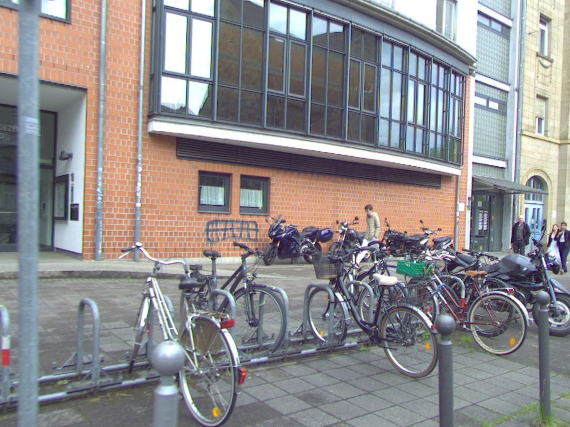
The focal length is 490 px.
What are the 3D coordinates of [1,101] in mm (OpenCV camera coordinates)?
(-6900, -2627, 12018)

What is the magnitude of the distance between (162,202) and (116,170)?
1302mm

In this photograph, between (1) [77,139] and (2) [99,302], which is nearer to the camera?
(2) [99,302]

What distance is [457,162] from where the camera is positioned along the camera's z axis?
18.4 meters

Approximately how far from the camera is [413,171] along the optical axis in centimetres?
1762

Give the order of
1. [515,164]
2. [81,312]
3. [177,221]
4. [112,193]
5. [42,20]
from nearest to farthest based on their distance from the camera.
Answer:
1. [42,20]
2. [81,312]
3. [112,193]
4. [177,221]
5. [515,164]

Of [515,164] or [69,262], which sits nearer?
[69,262]

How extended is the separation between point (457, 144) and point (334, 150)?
23.7ft

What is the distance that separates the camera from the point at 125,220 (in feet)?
37.2

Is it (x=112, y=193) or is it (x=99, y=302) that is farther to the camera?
(x=112, y=193)

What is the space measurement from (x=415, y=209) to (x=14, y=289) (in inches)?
532

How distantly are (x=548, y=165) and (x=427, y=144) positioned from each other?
406 inches

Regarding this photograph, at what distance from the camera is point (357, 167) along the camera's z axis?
15.9 metres

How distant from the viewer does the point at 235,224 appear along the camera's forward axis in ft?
43.0

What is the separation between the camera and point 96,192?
35.5ft

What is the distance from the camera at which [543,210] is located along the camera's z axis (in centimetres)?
2402

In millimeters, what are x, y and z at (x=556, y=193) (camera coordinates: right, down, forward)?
(13158, -918, 24174)

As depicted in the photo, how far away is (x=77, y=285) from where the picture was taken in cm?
830

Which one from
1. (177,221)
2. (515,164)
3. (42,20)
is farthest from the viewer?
(515,164)

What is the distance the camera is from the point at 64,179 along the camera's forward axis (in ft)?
38.7

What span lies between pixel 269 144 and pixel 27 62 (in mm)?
11536

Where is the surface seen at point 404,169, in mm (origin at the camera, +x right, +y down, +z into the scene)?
(4162, -1454, 17372)

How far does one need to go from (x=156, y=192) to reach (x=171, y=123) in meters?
1.61
